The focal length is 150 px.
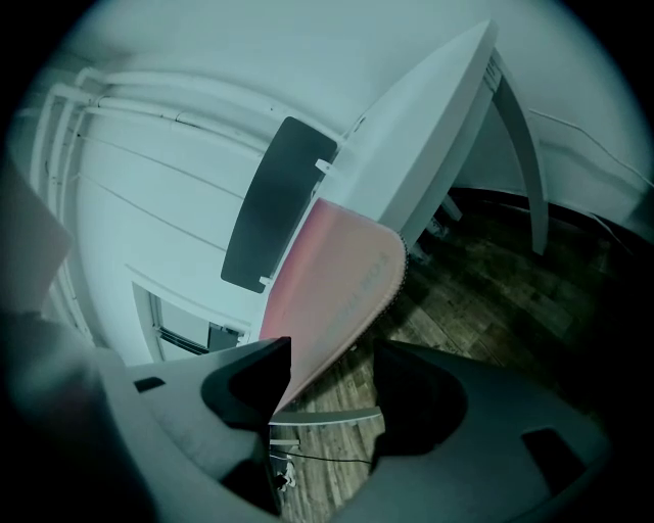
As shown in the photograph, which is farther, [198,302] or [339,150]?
[198,302]

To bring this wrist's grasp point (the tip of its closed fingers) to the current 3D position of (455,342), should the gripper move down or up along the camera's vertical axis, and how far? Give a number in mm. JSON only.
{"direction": "down", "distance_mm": 329}

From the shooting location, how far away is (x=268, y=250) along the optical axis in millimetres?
711

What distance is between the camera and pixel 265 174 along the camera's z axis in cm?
56.4

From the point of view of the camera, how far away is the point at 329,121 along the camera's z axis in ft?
1.824

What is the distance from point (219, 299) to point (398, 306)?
1.186m

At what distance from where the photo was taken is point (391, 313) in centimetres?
94.8

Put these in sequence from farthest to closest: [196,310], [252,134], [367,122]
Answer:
[196,310] > [252,134] > [367,122]

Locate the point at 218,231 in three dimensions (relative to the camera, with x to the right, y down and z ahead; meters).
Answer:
(-0.609, -0.155, 0.739)

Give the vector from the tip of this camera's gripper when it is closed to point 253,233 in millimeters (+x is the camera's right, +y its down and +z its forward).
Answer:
(-334, -172, 552)

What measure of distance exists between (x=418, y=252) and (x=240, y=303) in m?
1.221

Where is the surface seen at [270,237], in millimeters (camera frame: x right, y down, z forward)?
(-271, -102, 686)

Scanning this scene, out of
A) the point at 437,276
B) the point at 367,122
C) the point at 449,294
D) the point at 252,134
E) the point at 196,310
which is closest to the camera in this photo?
the point at 367,122

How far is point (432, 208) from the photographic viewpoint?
0.483ft

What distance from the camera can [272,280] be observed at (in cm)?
76.8

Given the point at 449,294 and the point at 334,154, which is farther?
the point at 449,294

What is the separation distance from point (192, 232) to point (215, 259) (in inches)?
8.16

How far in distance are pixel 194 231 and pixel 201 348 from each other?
1375mm

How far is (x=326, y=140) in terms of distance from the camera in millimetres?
554

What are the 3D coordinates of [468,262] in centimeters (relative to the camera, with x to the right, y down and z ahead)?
(71.6, 1.3, 63.3)

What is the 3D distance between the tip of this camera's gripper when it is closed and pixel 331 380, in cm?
142.0

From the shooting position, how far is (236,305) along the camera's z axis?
0.940 meters

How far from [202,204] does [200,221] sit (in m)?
0.092

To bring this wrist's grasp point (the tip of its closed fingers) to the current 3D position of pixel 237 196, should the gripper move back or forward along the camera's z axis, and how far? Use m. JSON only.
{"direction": "forward", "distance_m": 0.588}

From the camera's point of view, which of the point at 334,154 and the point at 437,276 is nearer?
the point at 334,154

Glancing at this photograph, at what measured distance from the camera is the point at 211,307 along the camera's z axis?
908 millimetres

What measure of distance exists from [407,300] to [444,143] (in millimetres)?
933
